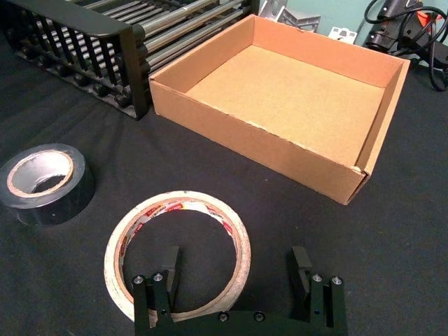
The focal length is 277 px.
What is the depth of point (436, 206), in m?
0.222
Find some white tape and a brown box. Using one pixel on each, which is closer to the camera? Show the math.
White tape: at (179, 247), depth ≈ 17.7 cm
Brown box: at (291, 98), depth ≈ 30.8 cm
Depths: 17.7 < 30.8
Closer: white tape
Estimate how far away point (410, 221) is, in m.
0.212
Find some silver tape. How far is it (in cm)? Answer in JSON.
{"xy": [46, 182], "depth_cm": 22.0}
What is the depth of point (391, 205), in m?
0.221
